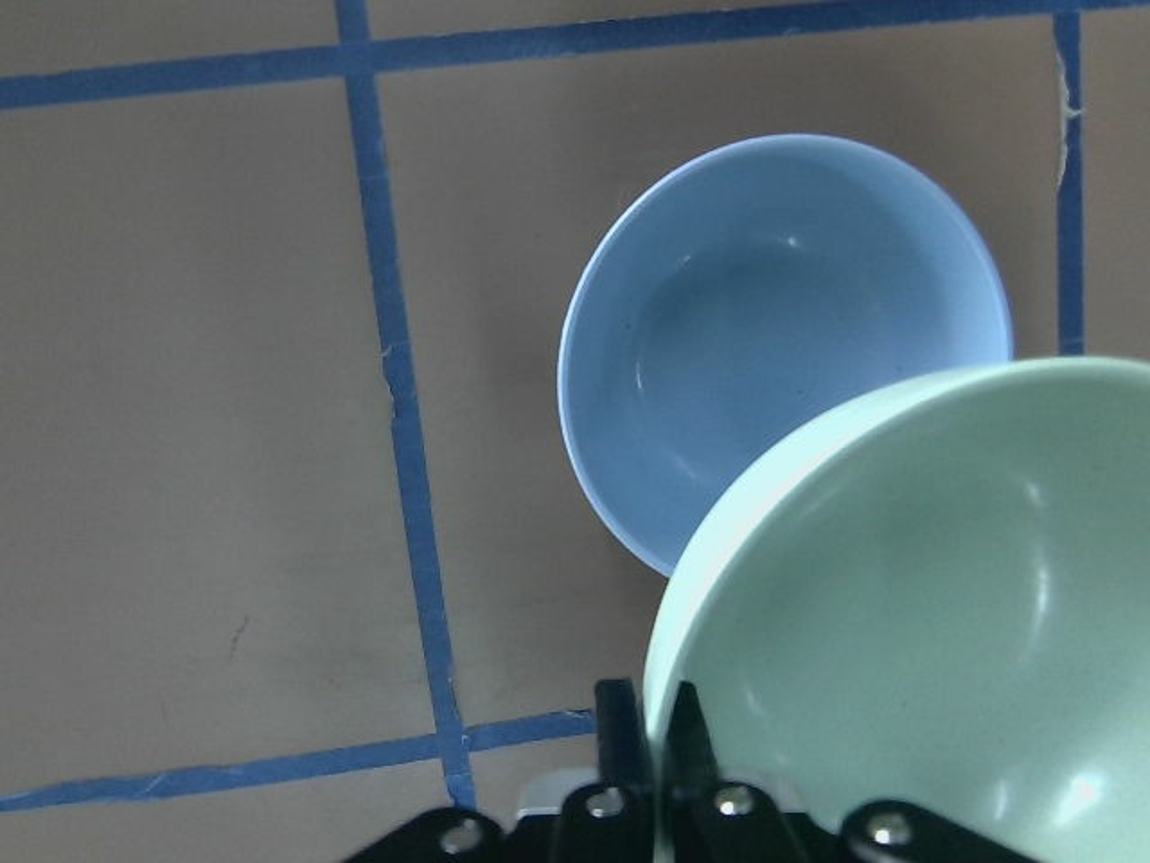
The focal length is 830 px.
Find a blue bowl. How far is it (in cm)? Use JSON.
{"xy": [793, 274], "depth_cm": 27.7}
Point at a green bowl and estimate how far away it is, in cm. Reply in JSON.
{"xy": [904, 612], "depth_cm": 17.9}
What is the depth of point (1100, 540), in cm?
16.9
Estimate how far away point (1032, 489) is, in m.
0.169
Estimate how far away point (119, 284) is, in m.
0.275
